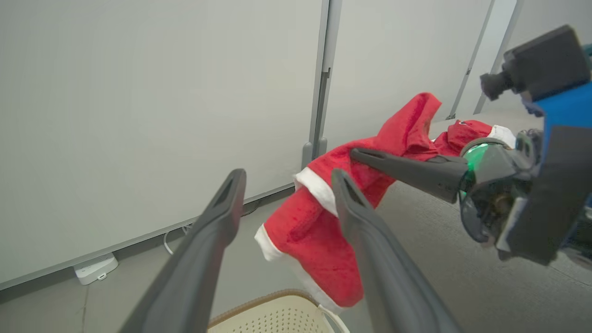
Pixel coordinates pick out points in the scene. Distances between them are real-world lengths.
Prompt: how far is it the spot at pixel <142, 32> to the spot at pixel <135, 187>
Response: approx. 360 millimetres

Prompt: how far away is the spot at pixel <472, 231> from the camera in this shot
Response: approx. 127 millimetres

Prompt: Find the depth of the spot at pixel <521, 54>.
Response: approx. 109 millimetres

Prompt: Depth estimate for the spot at pixel <135, 187>, please.
Response: approx. 562 millimetres

Prompt: What is the direct line distance between the spot at pixel <472, 231> and the spot at pixel <451, 288>?
Response: approx. 374 millimetres

Prompt: In this picture, how far from the camera is the spot at pixel <451, 288>?
Response: approx. 394 millimetres

Prompt: For this image, is the camera closer to the spot at pixel <423, 55> or not, when compared with the spot at pixel <172, 31>? Reply YES or NO.
Response: NO

Prompt: What depth would a depth sensor at the camera report for the spot at pixel <142, 32>?
Response: approx. 444 millimetres

